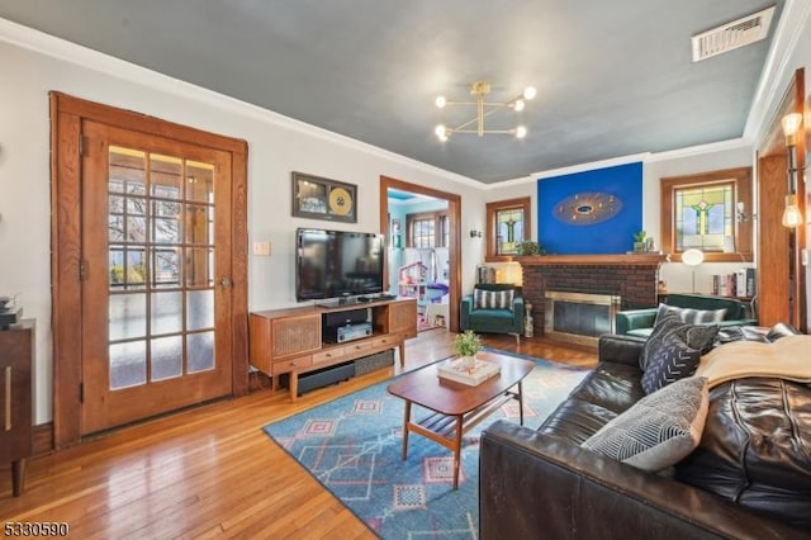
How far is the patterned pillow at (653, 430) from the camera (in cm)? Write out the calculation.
Opposite edges: (600, 453), (705, 378)
Physical size ≈ 35.8 cm
Size in the image = √((705 - 600)² + (453 - 378)²) = 129 px
Focal length ≈ 350 px
Distance from the camera = focal length · physical size / size in the image = 350 · 35.8 / 129 = 97.1 cm
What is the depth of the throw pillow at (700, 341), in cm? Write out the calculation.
Opposite edges: (686, 336), (717, 336)
Physical size ≈ 16.7 cm
Size in the image = 717 - 686 = 31 px
Distance from the camera = focal length · physical size / size in the image = 350 · 16.7 / 31 = 188.5 cm
